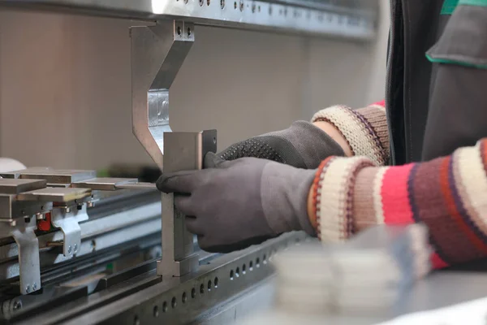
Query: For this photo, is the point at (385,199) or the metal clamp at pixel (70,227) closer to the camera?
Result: point at (385,199)
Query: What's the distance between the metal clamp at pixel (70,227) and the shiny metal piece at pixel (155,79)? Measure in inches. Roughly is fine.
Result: 9
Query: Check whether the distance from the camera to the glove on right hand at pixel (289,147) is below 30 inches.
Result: Nope
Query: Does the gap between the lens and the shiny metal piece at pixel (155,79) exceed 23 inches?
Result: Yep
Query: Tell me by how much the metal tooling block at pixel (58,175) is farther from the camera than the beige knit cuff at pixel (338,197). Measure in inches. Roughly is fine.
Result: 9
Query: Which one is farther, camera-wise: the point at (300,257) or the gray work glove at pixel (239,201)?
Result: gray work glove at pixel (239,201)
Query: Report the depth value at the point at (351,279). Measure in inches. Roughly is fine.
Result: 32
